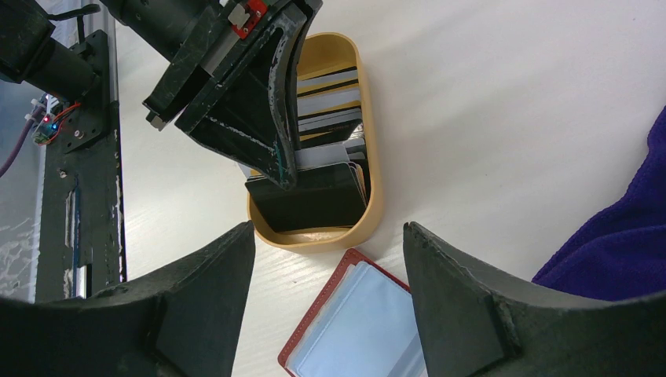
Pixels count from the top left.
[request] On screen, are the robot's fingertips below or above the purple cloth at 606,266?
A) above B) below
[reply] A)
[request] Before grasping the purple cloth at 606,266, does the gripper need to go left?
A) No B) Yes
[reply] A)
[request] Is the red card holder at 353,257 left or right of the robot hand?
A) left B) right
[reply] B)
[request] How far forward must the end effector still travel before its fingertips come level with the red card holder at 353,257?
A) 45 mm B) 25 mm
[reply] A)
